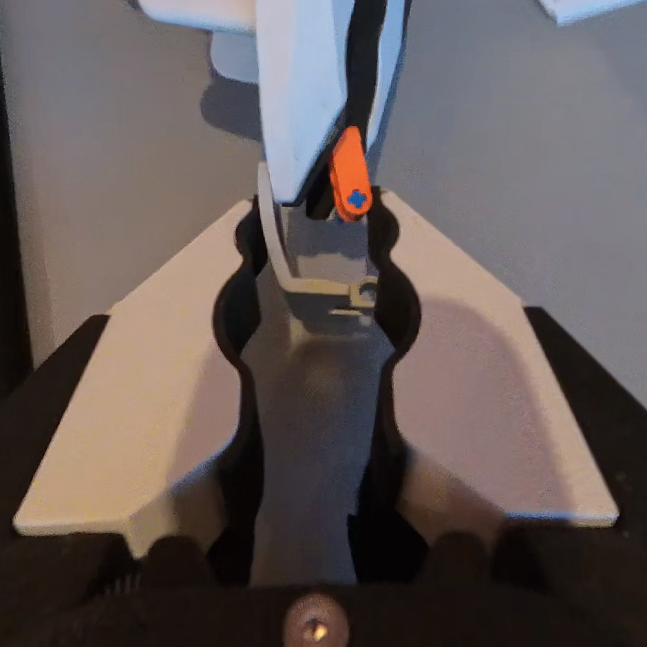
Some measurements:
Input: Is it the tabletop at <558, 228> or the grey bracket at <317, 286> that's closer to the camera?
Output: The grey bracket
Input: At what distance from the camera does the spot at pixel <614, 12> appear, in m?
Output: Around 0.214 metres
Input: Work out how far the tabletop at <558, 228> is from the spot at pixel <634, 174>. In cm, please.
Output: Around 3.7 centimetres
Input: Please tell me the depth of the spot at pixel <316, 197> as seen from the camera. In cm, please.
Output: Around 13.8 centimetres
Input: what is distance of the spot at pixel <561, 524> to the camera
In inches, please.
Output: Around 2.6 inches
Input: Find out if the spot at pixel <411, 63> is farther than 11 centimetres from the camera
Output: Yep
